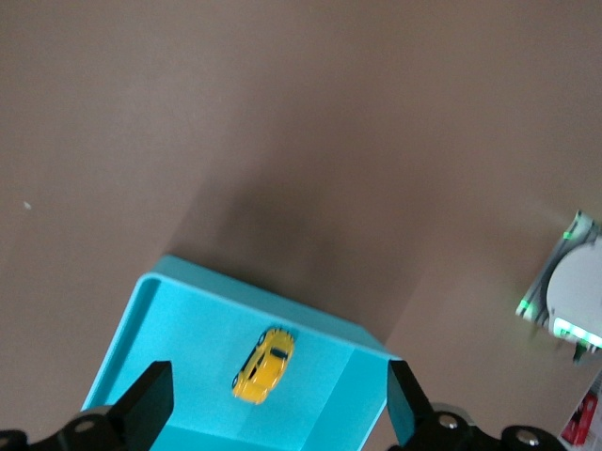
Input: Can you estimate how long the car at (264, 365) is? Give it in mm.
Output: Best guess, 106mm.
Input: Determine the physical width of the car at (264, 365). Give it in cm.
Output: Close to 4.9cm.
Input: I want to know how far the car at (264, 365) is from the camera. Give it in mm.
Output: 463mm, roughly.
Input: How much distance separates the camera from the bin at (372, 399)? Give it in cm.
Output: About 46.0cm.
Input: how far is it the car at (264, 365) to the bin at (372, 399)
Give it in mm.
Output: approx 143mm
